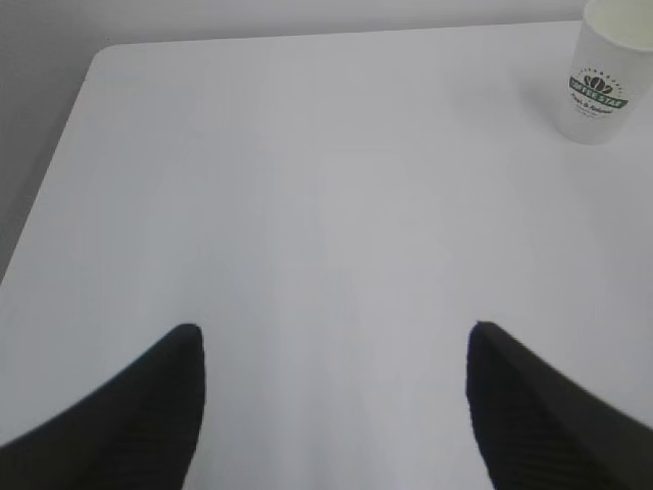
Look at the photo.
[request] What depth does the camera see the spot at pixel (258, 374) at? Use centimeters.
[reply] It's roughly 37 cm from the lens.
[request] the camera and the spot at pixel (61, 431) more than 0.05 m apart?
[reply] Yes.
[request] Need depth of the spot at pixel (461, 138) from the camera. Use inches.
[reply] Looks like 20 in.
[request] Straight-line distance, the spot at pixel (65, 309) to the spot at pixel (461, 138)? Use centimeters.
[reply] My estimate is 40 cm.
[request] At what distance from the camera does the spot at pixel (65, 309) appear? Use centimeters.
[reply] Around 41 cm.
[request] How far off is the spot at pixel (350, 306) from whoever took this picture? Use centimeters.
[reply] About 40 cm.
